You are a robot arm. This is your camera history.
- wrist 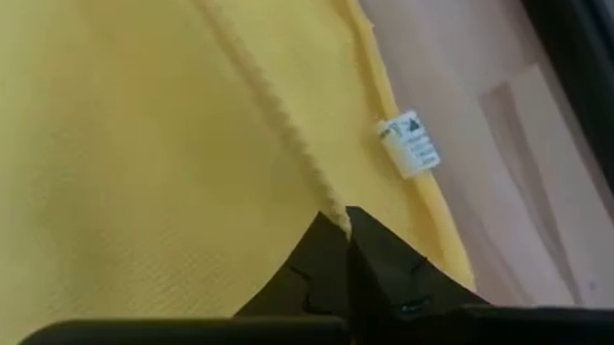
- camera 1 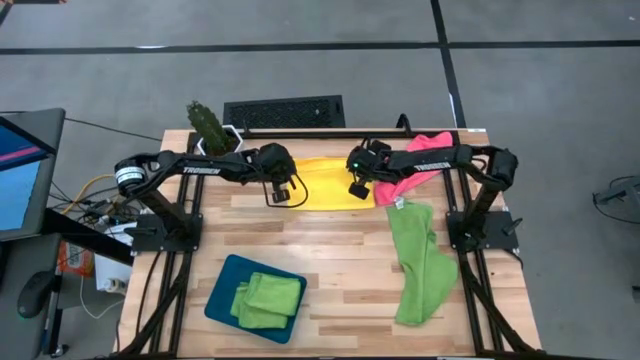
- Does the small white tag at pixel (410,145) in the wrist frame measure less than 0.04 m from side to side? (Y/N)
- Y
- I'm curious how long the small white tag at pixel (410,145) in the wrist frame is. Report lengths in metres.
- 0.022 m
